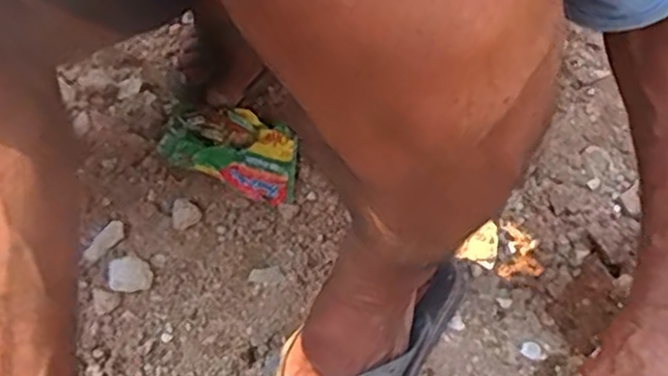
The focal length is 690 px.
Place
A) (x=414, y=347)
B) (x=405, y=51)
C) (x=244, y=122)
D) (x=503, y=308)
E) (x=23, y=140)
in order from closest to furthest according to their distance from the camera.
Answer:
(x=405, y=51)
(x=23, y=140)
(x=414, y=347)
(x=503, y=308)
(x=244, y=122)

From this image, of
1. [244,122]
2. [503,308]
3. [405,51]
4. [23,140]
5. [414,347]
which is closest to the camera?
[405,51]

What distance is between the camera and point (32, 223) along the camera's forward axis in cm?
33.6

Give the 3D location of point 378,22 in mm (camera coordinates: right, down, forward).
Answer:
(10, -38, 159)

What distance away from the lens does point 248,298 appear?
614mm

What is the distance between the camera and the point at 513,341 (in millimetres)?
586

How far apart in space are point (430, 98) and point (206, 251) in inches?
19.71

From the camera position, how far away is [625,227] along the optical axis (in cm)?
65.2

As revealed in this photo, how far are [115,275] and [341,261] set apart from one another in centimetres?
24.3

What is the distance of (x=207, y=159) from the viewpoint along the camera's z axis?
0.680m

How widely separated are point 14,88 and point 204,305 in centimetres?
30.5

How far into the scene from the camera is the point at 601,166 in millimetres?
668

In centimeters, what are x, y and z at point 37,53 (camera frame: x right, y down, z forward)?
(-17.3, -7.9, 40.0)

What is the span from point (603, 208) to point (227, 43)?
1.341 feet

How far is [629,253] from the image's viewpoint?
58.5 cm

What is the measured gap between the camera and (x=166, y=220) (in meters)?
0.666

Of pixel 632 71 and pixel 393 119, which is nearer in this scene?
pixel 393 119

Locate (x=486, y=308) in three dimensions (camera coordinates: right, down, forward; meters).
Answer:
(0.134, 0.107, 0.604)

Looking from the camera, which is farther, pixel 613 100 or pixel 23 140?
pixel 613 100

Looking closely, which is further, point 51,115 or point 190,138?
point 190,138

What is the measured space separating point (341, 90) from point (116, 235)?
0.526 m

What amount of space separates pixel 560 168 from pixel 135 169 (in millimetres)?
426

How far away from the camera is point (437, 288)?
57.2 centimetres
